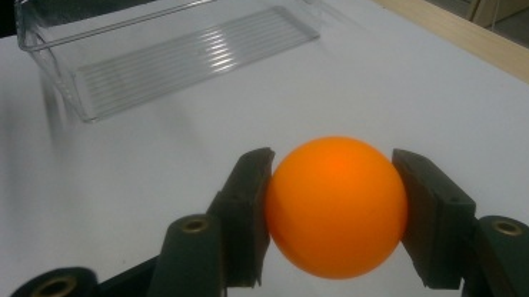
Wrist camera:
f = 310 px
- Does the orange ball measure less than 1 inch from side to side? (Y/N)
- N.
- From this vantage point, how far off is the orange ball? Answer in a sentence.
- The z-distance from the camera to the orange ball is 2.8 inches.
